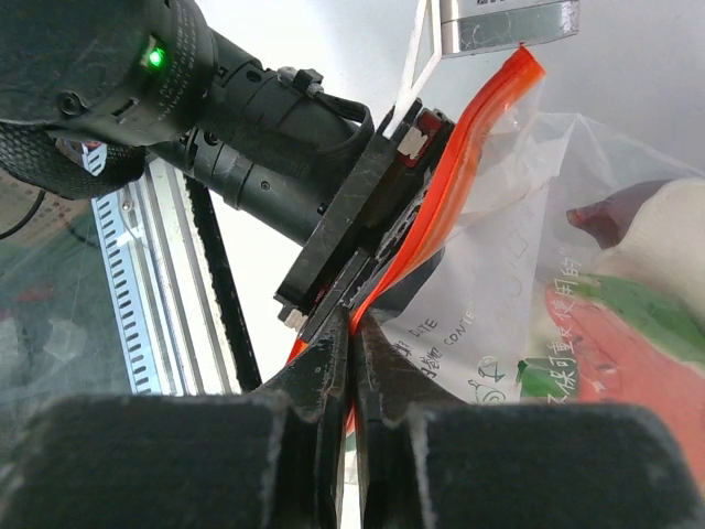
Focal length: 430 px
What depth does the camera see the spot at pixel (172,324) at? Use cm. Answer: 39.6 cm
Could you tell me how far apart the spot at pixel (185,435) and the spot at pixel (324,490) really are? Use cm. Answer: 3.0 cm
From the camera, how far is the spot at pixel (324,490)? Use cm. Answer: 5.6 cm
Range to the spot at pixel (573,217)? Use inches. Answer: 9.9 in
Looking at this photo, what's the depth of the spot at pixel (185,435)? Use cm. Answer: 3.2 cm
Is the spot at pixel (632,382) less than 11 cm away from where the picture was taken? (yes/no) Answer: No
